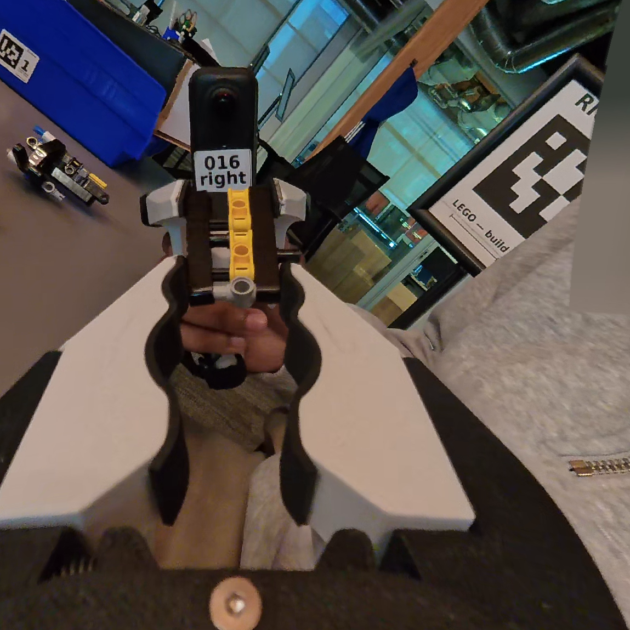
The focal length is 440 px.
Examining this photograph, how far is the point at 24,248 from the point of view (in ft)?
0.77

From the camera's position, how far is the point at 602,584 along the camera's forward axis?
0.06 meters

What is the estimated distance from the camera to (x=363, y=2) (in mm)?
4933

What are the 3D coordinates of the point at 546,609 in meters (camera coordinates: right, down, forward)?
(0.027, 0.036, 0.060)

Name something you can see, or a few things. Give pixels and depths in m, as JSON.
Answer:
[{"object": "grey connector", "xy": [241, 287], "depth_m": 0.138}, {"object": "small black sub-build", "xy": [58, 166], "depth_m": 0.306}, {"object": "grey zip hoodie", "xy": [606, 417], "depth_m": 0.207}, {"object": "blue bin", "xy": [13, 30], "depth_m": 0.376}]

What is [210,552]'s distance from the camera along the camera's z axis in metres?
0.19

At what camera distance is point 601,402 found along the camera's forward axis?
0.21 meters

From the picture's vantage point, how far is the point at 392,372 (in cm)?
9.3

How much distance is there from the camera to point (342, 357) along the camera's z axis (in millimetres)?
95

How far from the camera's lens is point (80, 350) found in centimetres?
8.6
